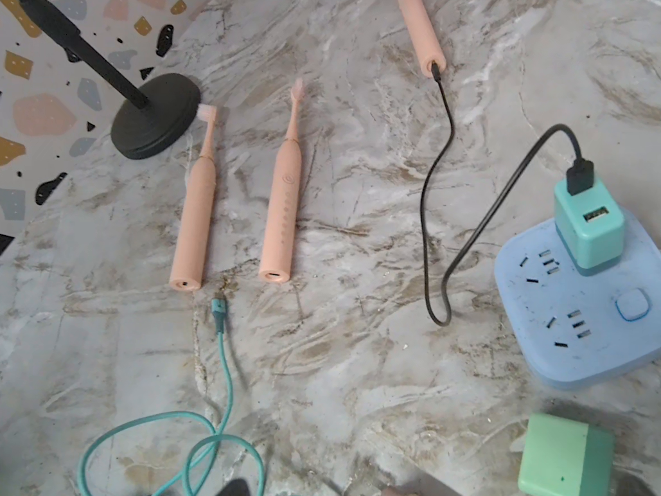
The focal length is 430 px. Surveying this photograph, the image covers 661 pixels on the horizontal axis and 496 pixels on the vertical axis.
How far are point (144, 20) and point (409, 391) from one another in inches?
25.48

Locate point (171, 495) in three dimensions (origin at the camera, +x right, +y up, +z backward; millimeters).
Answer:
(-108, -167, -347)

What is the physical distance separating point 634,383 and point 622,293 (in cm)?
5.2

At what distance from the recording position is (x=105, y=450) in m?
0.398

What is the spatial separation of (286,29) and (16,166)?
14.90 inches

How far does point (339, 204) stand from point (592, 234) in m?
0.232

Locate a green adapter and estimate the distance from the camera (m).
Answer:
(564,463), 0.203 m

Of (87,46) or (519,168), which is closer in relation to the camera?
(519,168)

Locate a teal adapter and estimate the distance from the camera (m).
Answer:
(588, 228), 0.201 m

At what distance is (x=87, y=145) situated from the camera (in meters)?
0.701

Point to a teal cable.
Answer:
[217,435]

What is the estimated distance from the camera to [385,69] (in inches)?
17.62

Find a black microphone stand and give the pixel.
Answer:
(155, 116)

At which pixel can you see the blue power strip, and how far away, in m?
(648,340), 0.202 m

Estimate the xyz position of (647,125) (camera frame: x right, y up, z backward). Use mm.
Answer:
(240, 88, -282)

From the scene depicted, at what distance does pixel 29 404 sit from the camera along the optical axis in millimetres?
465

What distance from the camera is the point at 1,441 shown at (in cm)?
46.0

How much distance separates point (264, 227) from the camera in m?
0.426

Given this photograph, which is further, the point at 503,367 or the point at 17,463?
the point at 17,463

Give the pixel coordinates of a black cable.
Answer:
(423, 209)

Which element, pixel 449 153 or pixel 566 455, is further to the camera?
pixel 449 153

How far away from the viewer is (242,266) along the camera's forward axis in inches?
16.39

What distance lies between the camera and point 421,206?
13.67 inches
